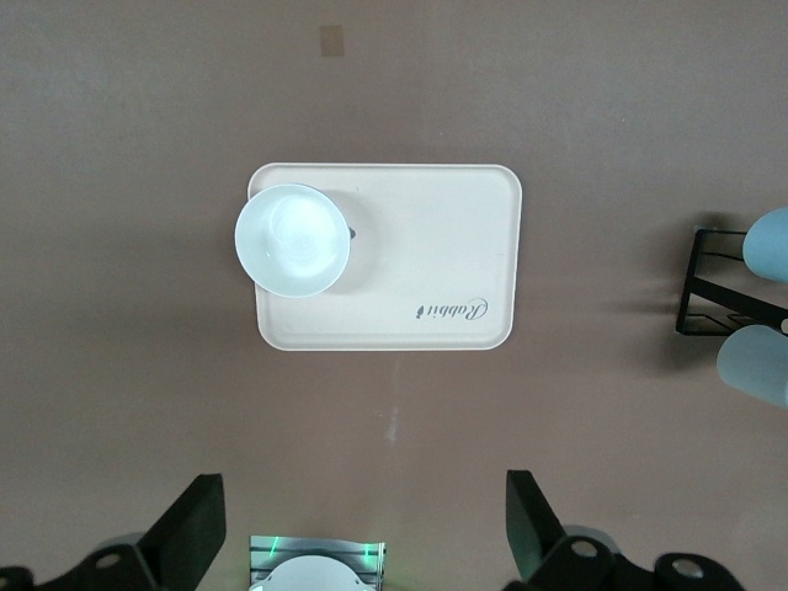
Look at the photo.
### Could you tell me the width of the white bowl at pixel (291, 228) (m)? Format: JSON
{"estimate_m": 0.118}

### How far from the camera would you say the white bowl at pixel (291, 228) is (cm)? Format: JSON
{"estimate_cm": 53.3}

